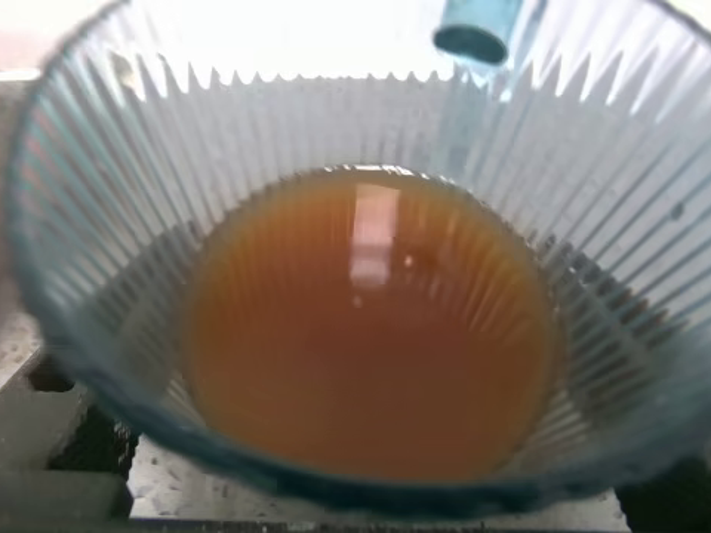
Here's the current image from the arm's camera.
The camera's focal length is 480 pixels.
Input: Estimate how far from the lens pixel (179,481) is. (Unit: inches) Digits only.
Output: 5.0
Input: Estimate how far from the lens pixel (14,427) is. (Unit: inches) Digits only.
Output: 2.6
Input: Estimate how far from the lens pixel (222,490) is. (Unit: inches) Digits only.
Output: 4.9
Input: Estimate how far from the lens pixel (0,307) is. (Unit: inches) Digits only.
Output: 5.9
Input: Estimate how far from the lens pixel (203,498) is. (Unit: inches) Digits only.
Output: 4.9
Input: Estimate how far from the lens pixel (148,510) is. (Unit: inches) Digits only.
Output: 4.8
